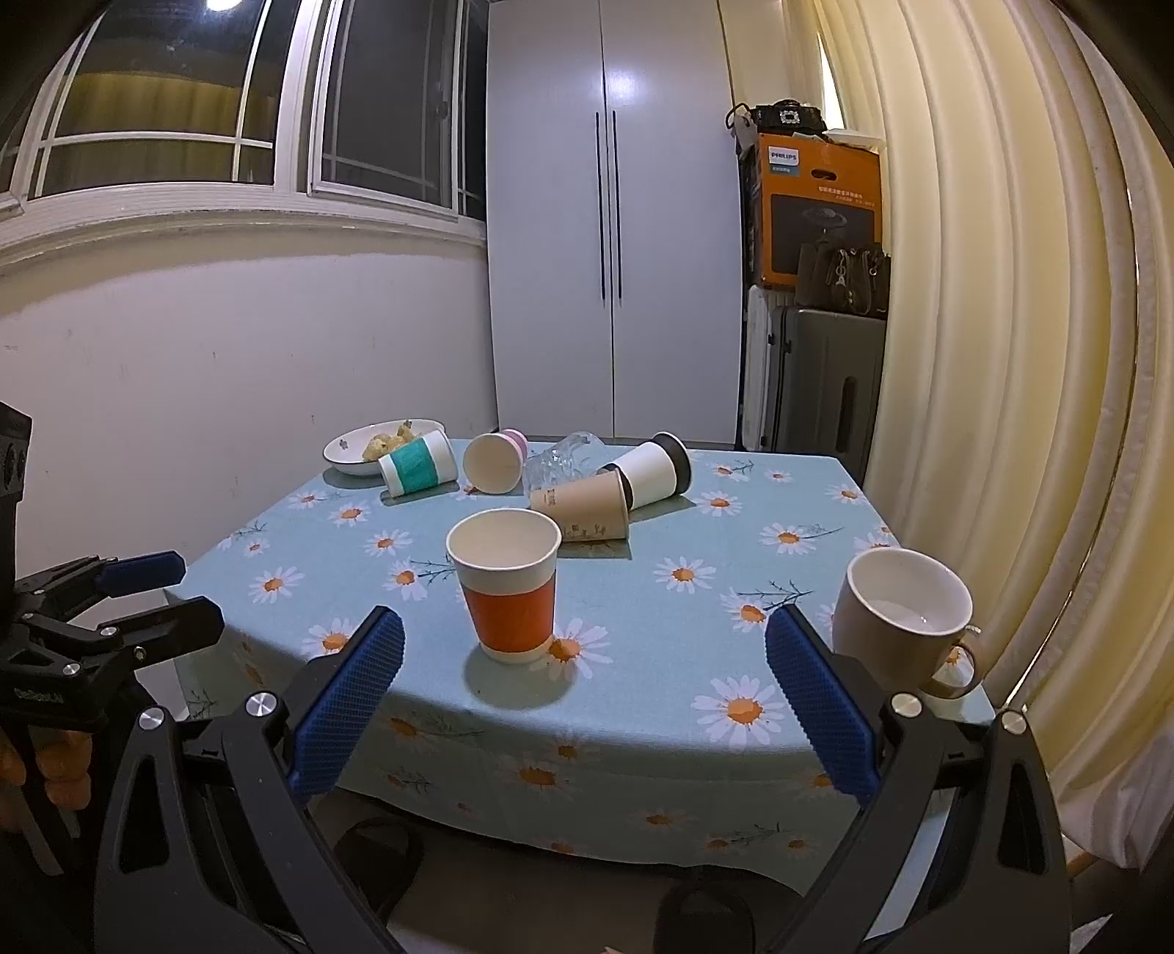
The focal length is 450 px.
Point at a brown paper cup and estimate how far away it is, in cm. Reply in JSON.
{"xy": [588, 507], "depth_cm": 41.5}
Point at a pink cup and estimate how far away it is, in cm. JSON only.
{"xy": [494, 461], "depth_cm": 54.3}
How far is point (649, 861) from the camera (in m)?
0.320
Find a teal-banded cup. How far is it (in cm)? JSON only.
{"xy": [417, 464], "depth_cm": 53.9}
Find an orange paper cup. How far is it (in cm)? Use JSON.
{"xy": [508, 591], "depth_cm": 26.3}
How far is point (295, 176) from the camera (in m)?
0.697
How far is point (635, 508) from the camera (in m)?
0.498
